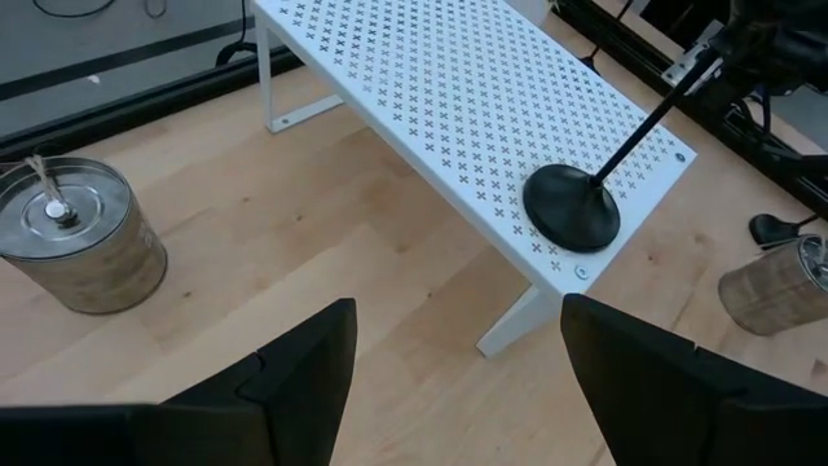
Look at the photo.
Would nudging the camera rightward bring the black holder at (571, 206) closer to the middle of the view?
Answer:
yes
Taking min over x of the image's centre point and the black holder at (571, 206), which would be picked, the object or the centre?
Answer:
the centre
